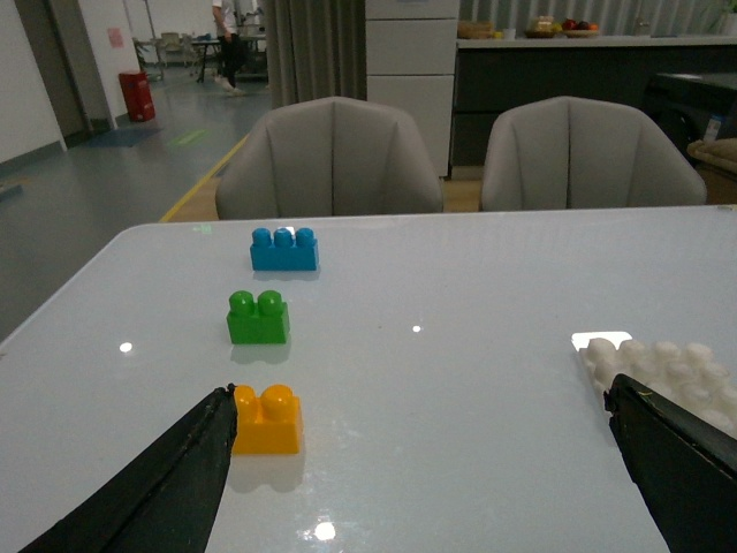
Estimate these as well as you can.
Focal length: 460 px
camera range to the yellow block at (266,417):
0.379 m
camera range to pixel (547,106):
1.016 m
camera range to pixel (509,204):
1.001 m
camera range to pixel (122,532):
0.062 m
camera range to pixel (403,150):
0.974 m
